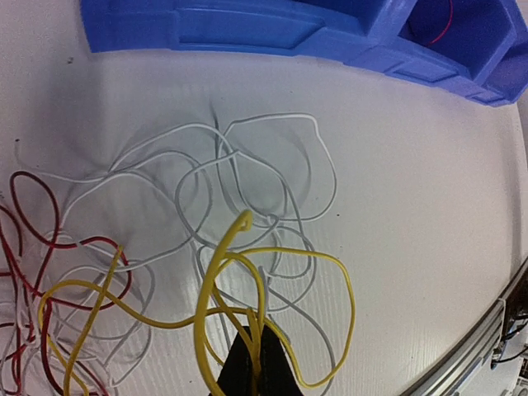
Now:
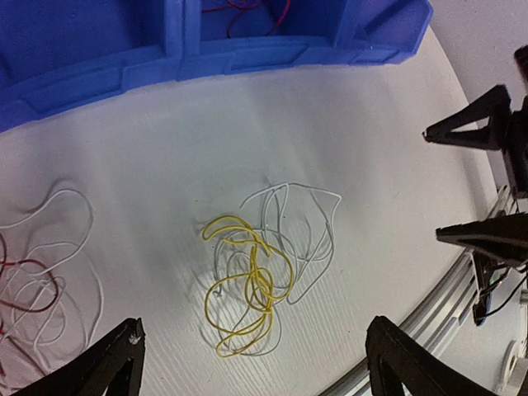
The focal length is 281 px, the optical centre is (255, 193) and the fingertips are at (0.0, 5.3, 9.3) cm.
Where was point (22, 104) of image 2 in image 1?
[172, 20]
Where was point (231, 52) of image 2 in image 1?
[410, 56]
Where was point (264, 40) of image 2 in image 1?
[433, 54]
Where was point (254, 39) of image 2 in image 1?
[427, 50]
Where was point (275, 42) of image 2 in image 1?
[438, 60]
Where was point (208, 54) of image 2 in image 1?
[393, 50]
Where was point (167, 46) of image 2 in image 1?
[373, 25]
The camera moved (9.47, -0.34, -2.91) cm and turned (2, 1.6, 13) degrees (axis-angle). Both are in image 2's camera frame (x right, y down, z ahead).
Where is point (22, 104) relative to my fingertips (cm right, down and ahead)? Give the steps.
Match in image 1: (172, 20)
Lens distortion: too large to triangulate
Estimated depth ≈ 13.0 cm
Right of the camera ≈ -14.9 cm
Down from the camera ≈ -5.7 cm
Offset = (right, down, depth) − fingertips = (-14.9, -5.7, 13.0) − (0.0, 5.3, 9.3) = (-14.9, -11.0, 3.7) cm
Between the fingers? no
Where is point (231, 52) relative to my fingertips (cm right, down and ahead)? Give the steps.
Match in image 1: (410, 56)
Lens distortion: too large to triangulate
Estimated depth ≈ 18.8 cm
Right of the camera ≈ -1.8 cm
Down from the camera ≈ -10.3 cm
Offset = (right, down, depth) − fingertips = (-1.8, -10.3, 18.8) − (0.0, 5.3, 9.3) = (-1.8, -15.6, 9.5) cm
Between the fingers? no
